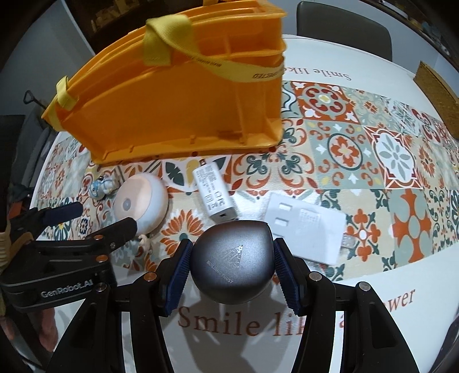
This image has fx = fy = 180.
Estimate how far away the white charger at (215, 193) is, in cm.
14.7
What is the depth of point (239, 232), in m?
0.104
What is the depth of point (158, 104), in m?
0.139
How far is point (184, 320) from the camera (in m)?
0.140
